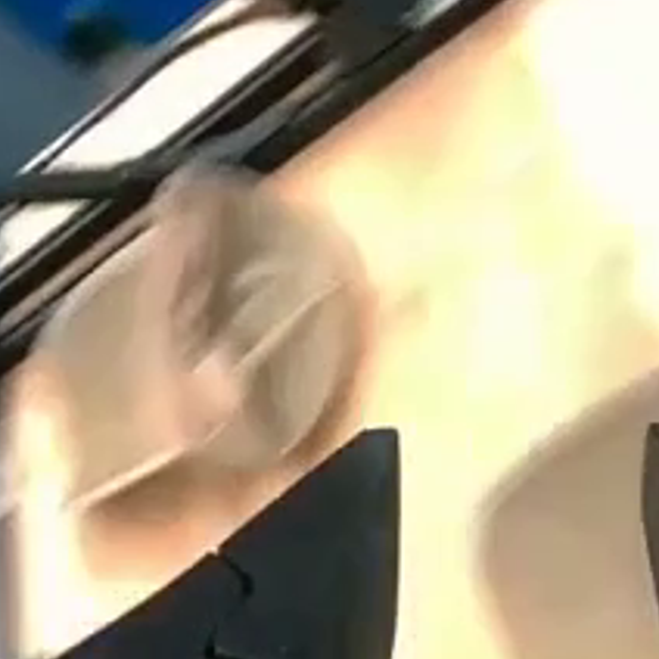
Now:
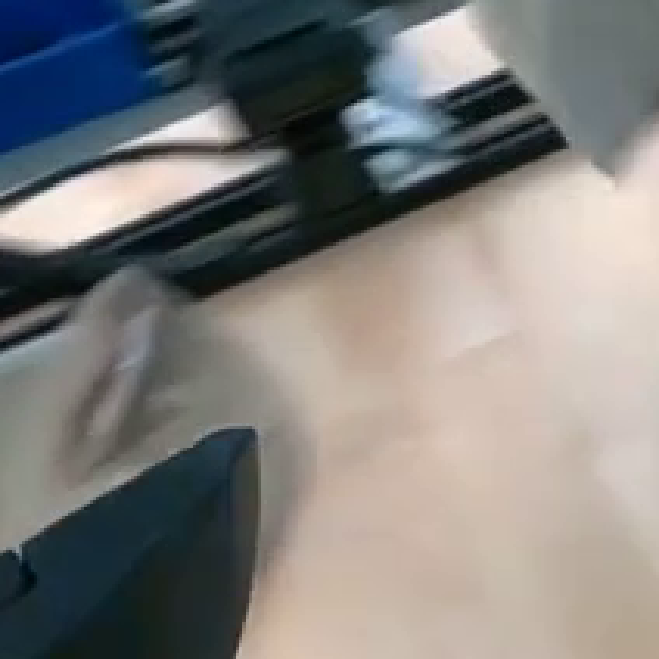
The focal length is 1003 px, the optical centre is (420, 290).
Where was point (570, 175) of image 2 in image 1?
out of view
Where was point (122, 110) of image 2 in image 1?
out of view
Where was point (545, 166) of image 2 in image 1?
out of view
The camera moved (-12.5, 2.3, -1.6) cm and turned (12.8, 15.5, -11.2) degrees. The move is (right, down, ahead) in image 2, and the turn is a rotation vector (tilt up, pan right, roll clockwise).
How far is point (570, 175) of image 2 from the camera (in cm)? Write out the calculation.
Same point in image 1: out of view, so can't triangulate
Estimated depth ≈ 62.4 cm
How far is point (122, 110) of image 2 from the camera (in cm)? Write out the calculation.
Same point in image 1: out of view, so can't triangulate
Estimated depth ≈ 224.0 cm
